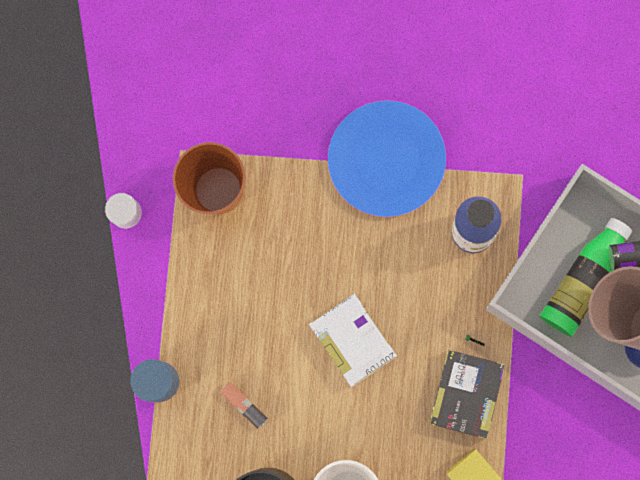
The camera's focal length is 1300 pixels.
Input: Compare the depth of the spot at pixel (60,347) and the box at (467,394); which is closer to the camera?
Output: box at (467,394)
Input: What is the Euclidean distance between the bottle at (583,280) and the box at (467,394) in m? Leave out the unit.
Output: 0.19
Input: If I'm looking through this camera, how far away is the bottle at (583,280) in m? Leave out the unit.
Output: 1.55
